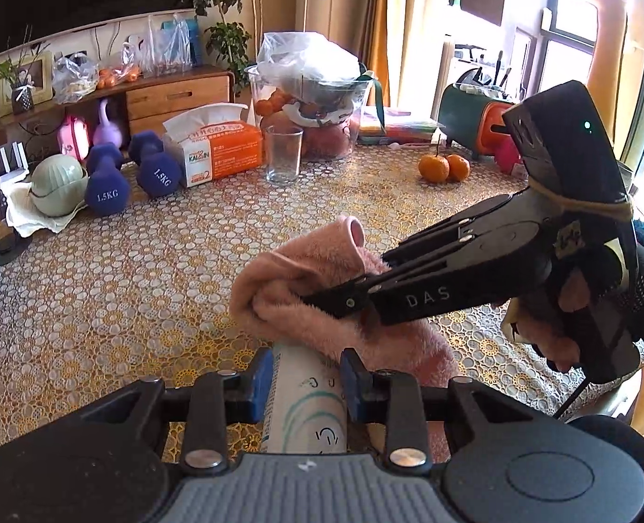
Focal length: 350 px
Tell me the distance from the viewpoint to the spot at pixel (32, 112). No need to be exact.
=> Approx. 1077 millimetres.
the spot at pixel (458, 248) vs the spot at pixel (439, 146), which is further away
=> The spot at pixel (439, 146).
Need the farther of the spot at pixel (220, 38) and the spot at pixel (546, 148) from the camera.
=> The spot at pixel (220, 38).
Need the closer of the spot at pixel (192, 32) and the spot at pixel (537, 446) to the camera.
=> The spot at pixel (537, 446).
